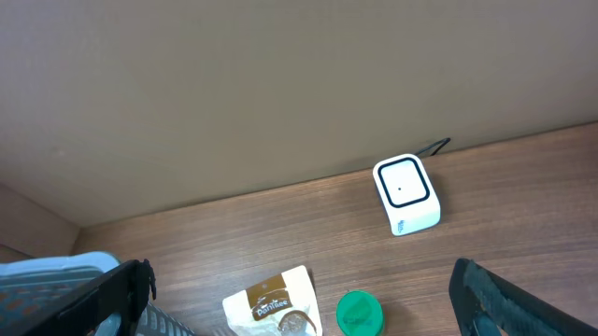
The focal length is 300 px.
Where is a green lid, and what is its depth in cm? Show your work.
Position in the image: (360, 313)
Edge pixels: (335, 312), (383, 312)
Apparent span = 383 − 335 = 48 px
True span ≈ 6.6 cm
Depth = focal length × true span / apparent span = 300 × 6.6 / 48 = 41.2 cm
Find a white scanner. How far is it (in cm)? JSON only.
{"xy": [406, 194], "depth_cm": 52.9}
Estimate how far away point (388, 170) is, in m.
0.551
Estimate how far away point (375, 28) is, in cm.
44.2
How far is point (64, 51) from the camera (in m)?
0.440
